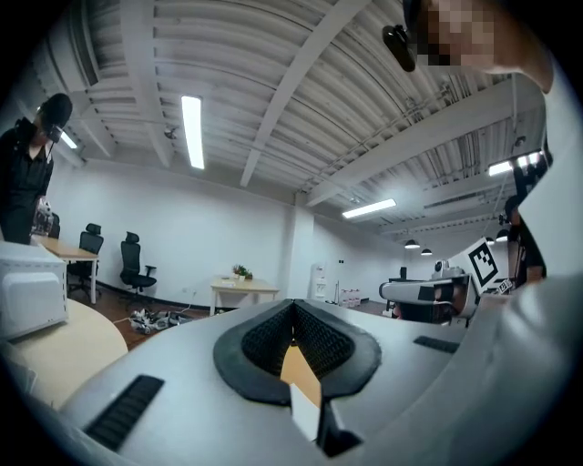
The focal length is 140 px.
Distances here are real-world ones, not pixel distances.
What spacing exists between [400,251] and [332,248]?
4913mm

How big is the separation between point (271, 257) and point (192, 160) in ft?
7.770

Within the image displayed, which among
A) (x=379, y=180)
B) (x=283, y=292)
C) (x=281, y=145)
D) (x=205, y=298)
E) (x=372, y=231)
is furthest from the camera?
(x=372, y=231)

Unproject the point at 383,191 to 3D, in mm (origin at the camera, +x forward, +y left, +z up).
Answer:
(2876, -2133, 1000)

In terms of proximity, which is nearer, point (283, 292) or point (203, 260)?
point (203, 260)

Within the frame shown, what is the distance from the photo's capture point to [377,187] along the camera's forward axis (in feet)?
9.048

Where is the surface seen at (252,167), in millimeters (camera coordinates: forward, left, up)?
(2226, 716, 1151)

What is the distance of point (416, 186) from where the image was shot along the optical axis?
92.33 inches

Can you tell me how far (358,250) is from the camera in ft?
14.786

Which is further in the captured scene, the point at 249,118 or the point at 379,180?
the point at 379,180

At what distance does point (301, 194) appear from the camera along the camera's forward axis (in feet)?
11.279

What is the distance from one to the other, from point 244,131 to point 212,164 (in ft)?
4.225

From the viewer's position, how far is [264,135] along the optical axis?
5.078ft

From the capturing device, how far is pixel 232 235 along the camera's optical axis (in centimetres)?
270.7

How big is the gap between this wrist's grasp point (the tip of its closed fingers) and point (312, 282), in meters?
3.475

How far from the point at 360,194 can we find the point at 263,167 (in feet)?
7.824

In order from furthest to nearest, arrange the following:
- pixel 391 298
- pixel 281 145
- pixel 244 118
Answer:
1. pixel 281 145
2. pixel 244 118
3. pixel 391 298

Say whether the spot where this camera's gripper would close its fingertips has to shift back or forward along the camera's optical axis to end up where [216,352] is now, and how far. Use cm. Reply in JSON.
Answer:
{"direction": "back", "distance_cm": 5.9}

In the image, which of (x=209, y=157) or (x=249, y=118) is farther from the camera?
(x=209, y=157)

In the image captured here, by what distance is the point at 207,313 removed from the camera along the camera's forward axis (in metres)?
2.135

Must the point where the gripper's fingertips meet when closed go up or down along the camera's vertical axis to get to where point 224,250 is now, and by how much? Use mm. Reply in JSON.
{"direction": "down", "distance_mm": 299}

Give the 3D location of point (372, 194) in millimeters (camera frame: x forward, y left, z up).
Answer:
(3080, -1947, 972)

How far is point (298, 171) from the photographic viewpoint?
2.696 meters

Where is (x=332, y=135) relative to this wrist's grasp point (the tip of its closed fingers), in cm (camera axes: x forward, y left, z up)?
(160.3, -56.3, 148.7)

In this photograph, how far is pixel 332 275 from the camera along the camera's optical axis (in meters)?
3.844

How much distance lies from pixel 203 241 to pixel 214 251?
0.961 feet

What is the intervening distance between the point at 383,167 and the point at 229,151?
8.702 ft
